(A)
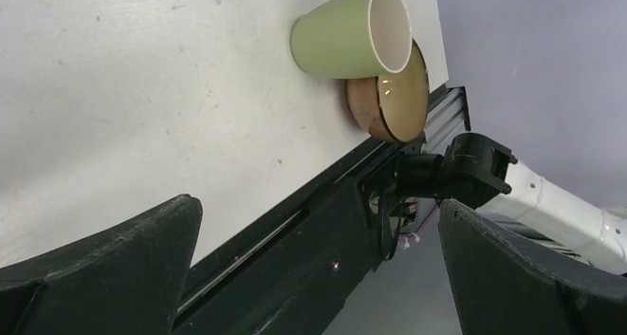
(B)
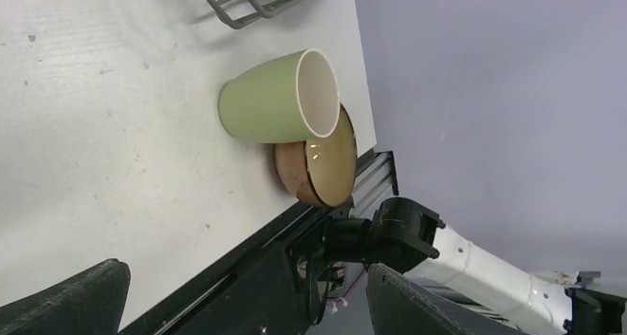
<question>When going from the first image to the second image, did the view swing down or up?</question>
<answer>up</answer>
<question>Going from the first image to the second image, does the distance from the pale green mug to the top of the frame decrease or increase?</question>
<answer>increase</answer>
